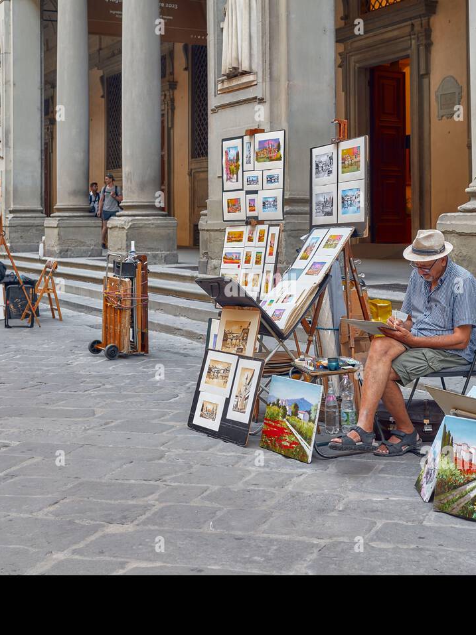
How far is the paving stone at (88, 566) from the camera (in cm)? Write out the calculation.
Endpoints: (46, 566), (126, 566)
True size ≈ 28.4 cm
Apparent size = 126 - 46 = 80 px
Focal length ≈ 920 px
Depth = focal length * true size / apparent size = 920 * 28.4 / 80 = 326.6 cm
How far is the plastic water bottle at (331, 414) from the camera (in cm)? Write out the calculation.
Endpoints: (330, 389), (332, 436)
True size ≈ 27.7 cm
Apparent size = sqrt((332 - 330)^2 + (436 - 389)^2) = 47 px
Depth = focal length * true size / apparent size = 920 * 27.7 / 47 = 542.2 cm
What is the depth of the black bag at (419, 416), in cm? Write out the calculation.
Endpoints: (375, 420), (442, 420)
True size ≈ 37.7 cm
Apparent size = 442 - 375 = 67 px
Depth = focal length * true size / apparent size = 920 * 37.7 / 67 = 517.7 cm
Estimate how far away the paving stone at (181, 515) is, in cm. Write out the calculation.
Endpoints: (143, 517), (217, 520)
True size ≈ 31.0 cm
Apparent size = sqrt((217 - 143)^2 + (520 - 517)^2) = 74 px
Depth = focal length * true size / apparent size = 920 * 31.0 / 74 = 385.4 cm
